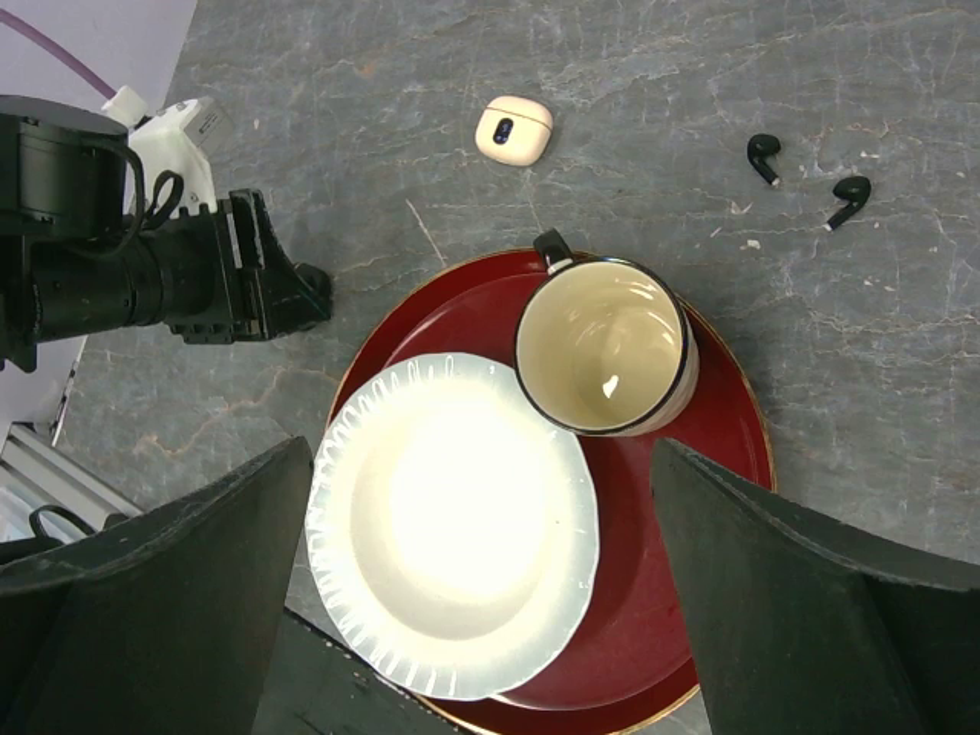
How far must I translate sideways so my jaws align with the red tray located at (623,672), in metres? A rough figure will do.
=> right: 0.08 metres
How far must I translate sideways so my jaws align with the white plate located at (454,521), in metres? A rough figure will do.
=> left: 0.02 metres
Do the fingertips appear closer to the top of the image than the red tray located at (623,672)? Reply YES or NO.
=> YES
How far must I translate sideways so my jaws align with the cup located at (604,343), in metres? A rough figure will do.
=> right: 0.08 metres
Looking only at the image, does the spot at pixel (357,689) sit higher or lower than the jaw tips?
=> lower
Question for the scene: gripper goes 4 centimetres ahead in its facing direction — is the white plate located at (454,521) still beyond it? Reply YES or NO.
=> YES
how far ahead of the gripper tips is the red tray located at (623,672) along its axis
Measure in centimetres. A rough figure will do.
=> 1 centimetre
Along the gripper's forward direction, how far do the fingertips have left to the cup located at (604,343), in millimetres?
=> 173 millimetres
